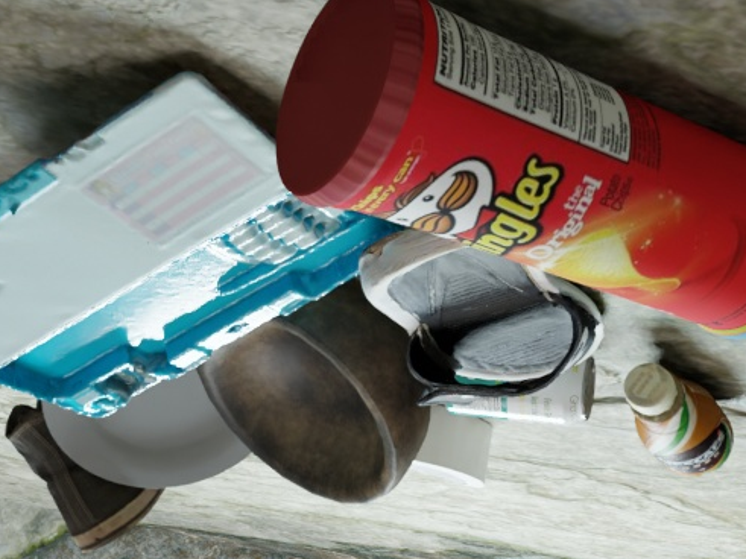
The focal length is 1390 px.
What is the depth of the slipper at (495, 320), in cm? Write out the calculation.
Edges: (359, 283), (592, 366)
Real span parallel to the image plane ≈ 14.0 cm
Apparent span = √((592 − 359)² + (366 − 283)²) = 247 px
Depth = focal length × real span ÷ apparent span = 1390 × 14.0 ÷ 247 = 78.8 cm
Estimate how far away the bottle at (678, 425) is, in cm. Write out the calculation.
Edges: (629, 372), (720, 464)
Real span parallel to the image plane ≈ 9.1 cm
Apparent span = √((720 − 629)² + (464 − 372)²) = 129 px
Depth = focal length × real span ÷ apparent span = 1390 × 9.1 ÷ 129 = 98.1 cm
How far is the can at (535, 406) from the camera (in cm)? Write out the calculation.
Edges: (448, 409), (594, 364)
Real span parallel to the image plane ≈ 10.6 cm
Apparent span = √((594 − 448)² + (409 − 364)²) = 153 px
Depth = focal length × real span ÷ apparent span = 1390 × 10.6 ÷ 153 = 96.3 cm
